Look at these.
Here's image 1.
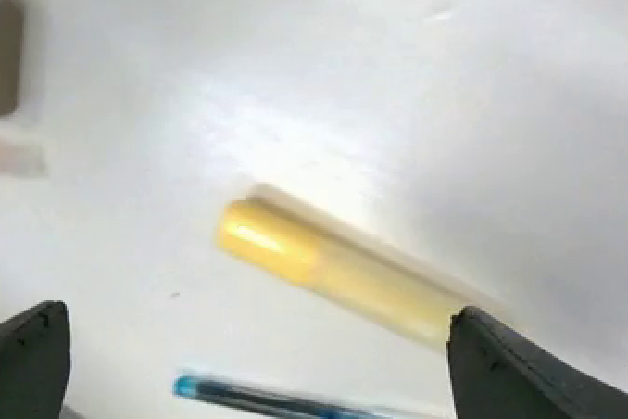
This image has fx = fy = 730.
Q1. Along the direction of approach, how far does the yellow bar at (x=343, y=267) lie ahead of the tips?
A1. around 9.1cm

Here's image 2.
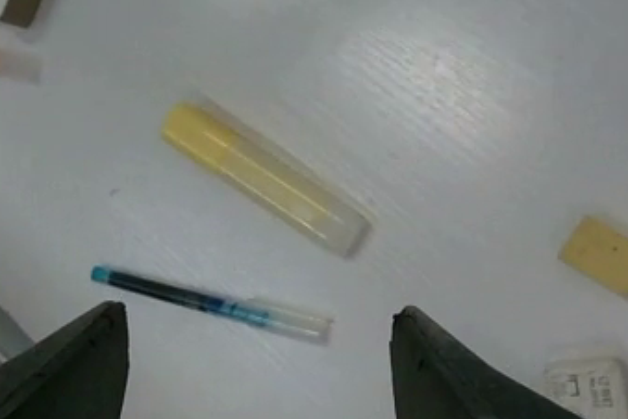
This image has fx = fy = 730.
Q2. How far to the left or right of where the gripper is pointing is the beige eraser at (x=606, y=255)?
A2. right by 13.9cm

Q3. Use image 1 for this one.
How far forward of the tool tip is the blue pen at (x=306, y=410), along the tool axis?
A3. around 6.8cm

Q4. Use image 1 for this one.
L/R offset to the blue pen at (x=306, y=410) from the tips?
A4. right by 1.5cm

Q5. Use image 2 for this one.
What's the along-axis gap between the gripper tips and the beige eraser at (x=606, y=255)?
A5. around 10.5cm

